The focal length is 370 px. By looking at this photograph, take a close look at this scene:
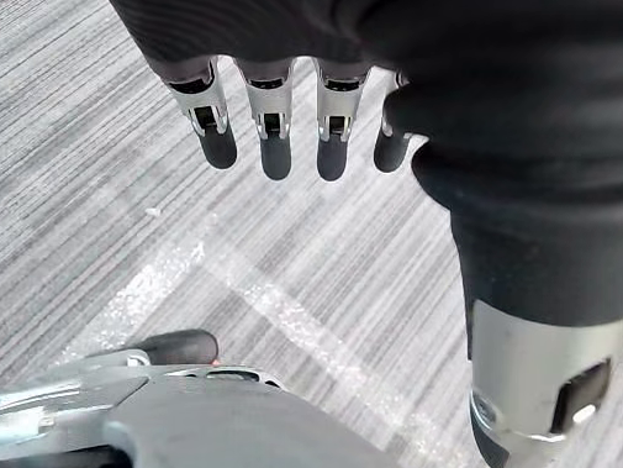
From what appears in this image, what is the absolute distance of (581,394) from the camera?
0.238ft

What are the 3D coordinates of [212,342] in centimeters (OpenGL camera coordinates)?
(-14.3, -15.8, -53.0)

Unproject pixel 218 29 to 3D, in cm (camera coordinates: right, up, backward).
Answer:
(-2.0, 4.4, -8.6)

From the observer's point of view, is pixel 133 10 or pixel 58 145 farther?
pixel 58 145

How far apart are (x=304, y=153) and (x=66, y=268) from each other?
0.391 m

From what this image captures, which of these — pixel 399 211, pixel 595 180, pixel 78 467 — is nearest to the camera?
pixel 595 180

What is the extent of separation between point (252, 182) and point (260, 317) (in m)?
0.214

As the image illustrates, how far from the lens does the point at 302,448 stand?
94 mm

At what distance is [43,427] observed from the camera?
13.1 cm

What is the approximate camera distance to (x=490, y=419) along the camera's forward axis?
0.282 ft

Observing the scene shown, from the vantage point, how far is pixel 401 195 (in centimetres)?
68.3

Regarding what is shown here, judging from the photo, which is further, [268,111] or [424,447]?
[424,447]

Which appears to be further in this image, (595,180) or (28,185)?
(28,185)

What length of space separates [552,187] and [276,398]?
4.08 inches

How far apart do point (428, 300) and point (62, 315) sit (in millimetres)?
565

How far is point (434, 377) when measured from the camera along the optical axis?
635 mm

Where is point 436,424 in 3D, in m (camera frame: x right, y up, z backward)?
(0.218, -0.331, -0.622)

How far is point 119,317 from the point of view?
508 millimetres

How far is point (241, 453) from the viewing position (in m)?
0.088

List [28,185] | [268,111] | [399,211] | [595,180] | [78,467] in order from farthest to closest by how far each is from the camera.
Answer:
[399,211] → [28,185] → [268,111] → [78,467] → [595,180]

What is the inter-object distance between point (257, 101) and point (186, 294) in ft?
1.435

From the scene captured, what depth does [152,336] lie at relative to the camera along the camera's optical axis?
1.689ft

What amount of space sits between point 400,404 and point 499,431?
58.2 centimetres
